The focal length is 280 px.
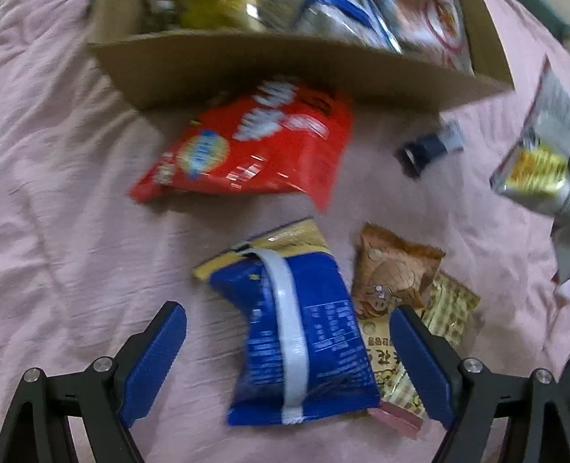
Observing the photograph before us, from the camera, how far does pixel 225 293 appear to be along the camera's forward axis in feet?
0.422

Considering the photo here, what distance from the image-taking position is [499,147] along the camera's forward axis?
0.237 meters

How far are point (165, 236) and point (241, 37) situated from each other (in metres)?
0.107

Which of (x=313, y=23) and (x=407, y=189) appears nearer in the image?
(x=313, y=23)

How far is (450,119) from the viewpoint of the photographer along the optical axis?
227 millimetres

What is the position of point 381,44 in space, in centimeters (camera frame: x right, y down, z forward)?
(7.0, -13.6, 16.4)

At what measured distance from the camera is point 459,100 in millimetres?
186

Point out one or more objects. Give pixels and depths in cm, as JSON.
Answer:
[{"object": "red bag", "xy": [253, 151], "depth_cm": 11.4}, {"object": "blue snack bag", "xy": [308, 303], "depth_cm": 11.8}, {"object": "small dark-blue packet", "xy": [427, 151], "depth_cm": 19.4}, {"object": "brown snack pack", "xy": [395, 275], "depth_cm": 14.9}, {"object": "yellow checked packet", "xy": [450, 307], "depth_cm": 14.7}]

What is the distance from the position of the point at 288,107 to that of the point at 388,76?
76 mm

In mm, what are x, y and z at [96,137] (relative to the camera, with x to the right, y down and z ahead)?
(-127, -63, 151)

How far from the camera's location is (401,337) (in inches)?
3.85

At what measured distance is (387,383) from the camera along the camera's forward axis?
132mm

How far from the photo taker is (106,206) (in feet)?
0.459

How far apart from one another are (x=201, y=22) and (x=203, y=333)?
0.555 ft

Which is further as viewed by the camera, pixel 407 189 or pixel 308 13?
pixel 407 189

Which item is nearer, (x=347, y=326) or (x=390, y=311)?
(x=347, y=326)

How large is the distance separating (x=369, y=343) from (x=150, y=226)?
0.138 metres

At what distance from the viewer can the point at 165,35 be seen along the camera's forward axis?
90mm
